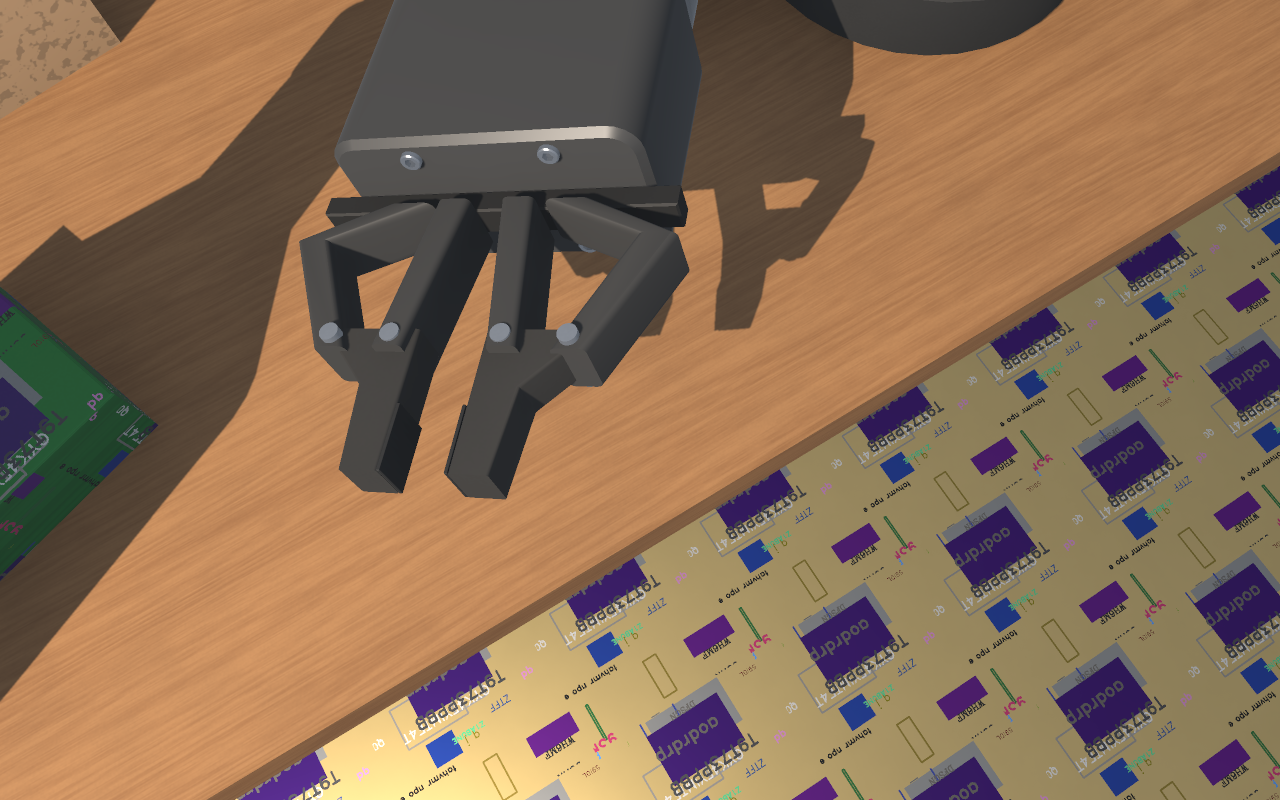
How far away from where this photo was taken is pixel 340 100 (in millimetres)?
361

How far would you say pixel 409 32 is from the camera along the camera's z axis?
25.4 cm

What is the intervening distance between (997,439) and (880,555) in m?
0.219

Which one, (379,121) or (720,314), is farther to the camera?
(720,314)

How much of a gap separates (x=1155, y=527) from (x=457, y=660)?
118.6 cm

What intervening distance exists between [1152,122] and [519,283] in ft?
0.844

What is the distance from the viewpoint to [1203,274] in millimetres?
1391

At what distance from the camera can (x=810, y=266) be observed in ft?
1.118

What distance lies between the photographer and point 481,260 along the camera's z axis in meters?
0.248

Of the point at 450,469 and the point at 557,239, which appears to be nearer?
the point at 450,469

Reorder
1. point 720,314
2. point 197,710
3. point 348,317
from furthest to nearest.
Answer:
1. point 720,314
2. point 197,710
3. point 348,317

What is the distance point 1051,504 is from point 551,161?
47.14 inches

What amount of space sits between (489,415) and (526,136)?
64mm

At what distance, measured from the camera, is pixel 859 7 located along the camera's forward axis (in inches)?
13.78

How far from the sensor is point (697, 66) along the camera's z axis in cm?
26.9

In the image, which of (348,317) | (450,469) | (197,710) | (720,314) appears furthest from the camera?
(720,314)

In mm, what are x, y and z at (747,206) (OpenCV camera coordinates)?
(36, -65, 348)

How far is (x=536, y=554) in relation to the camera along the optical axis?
309 millimetres

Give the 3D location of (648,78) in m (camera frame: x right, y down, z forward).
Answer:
(0.002, -0.072, 0.231)

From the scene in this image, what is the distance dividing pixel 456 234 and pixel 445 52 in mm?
47

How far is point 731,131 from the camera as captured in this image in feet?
1.173

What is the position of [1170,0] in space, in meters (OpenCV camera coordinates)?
(0.194, -0.146, 0.377)

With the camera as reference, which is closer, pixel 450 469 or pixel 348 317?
pixel 450 469
